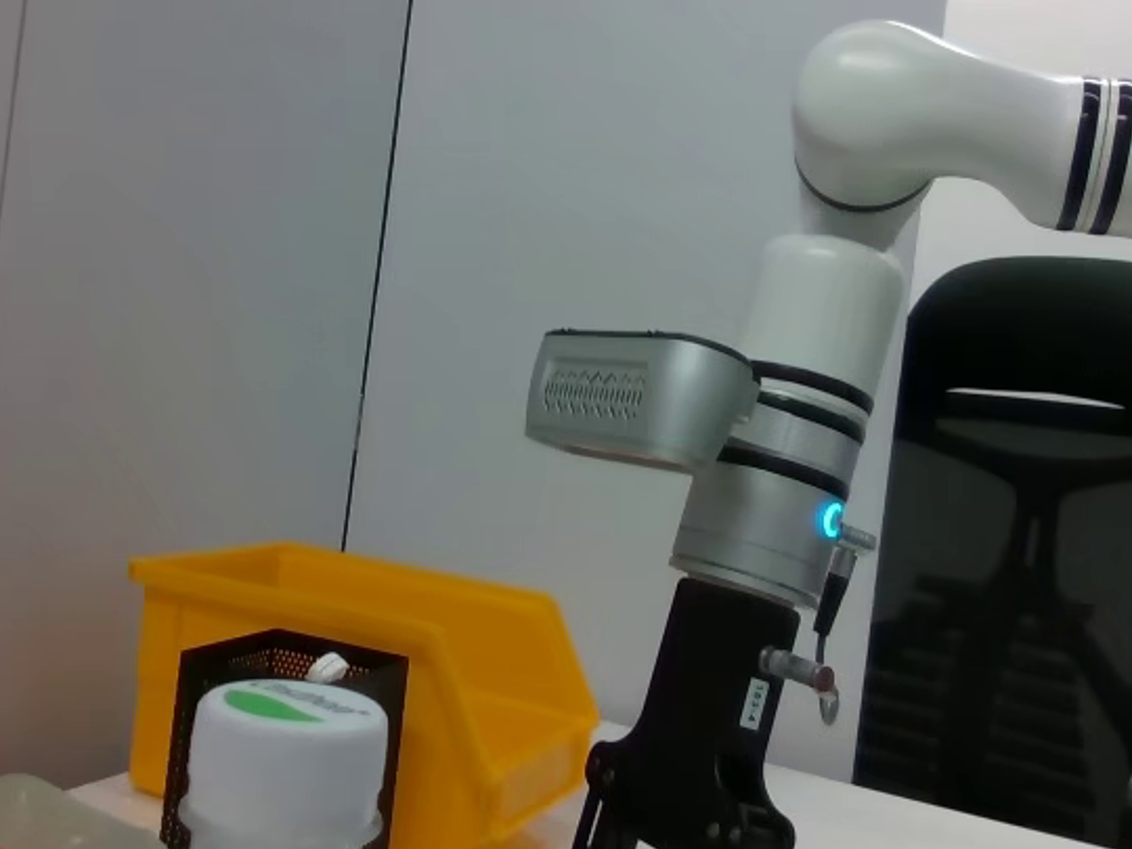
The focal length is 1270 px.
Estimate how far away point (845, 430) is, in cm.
46.9
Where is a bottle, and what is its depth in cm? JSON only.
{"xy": [286, 762], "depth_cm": 19.8}
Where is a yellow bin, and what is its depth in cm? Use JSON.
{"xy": [502, 713], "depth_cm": 68.8}
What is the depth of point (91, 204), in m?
0.70
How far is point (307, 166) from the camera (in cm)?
89.1
